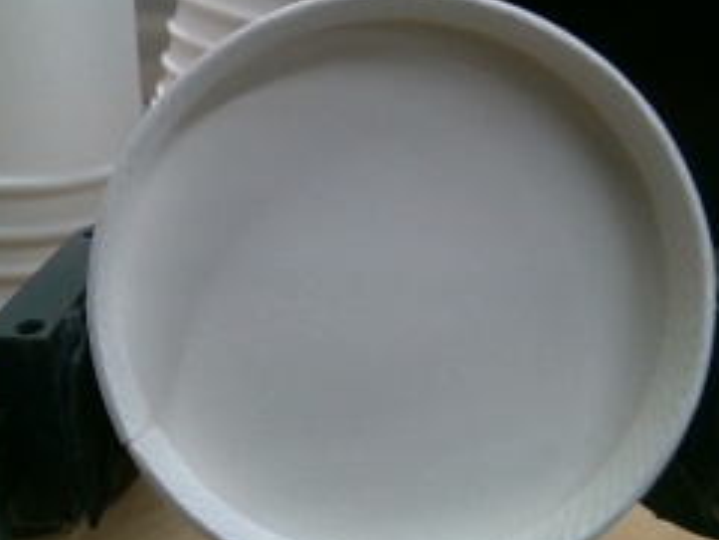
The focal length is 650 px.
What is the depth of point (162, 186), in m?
0.078
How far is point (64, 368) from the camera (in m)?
0.075
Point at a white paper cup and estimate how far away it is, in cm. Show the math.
Location: (401, 293)
Edges: (88, 293), (711, 293)
Size in pixels = 711 − 88 = 623 px
Real size ≈ 7.2 cm
Distance from the camera = focal length × real size ÷ size in pixels = 650 × 7.2 ÷ 623 = 7.5 cm
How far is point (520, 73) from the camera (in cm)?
7.7
